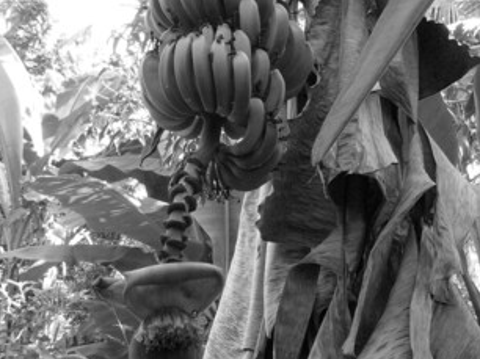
the banana at pixel (223,74) grasp width	0.03 m
the banana leaf at pixel (236,317) observed depth	2.59 m
the unripe banana at pixel (204,72) - width	0.03 m
